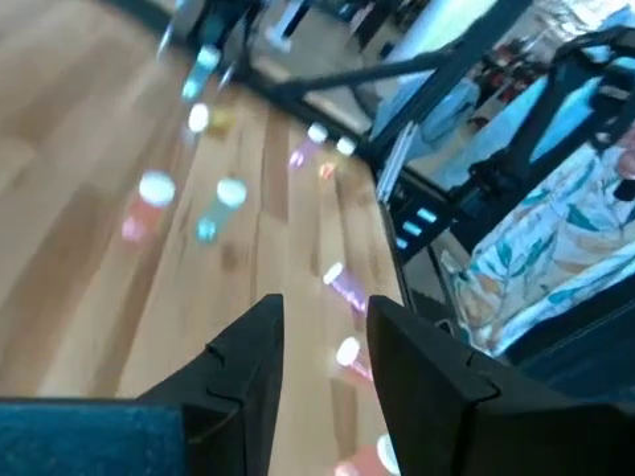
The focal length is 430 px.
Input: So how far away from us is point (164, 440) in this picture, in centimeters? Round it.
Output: 3
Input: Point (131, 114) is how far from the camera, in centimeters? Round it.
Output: 48
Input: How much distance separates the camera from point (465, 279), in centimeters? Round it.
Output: 302
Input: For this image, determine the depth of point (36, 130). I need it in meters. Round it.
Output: 0.38
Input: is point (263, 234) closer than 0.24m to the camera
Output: No
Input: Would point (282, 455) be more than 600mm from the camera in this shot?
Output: No
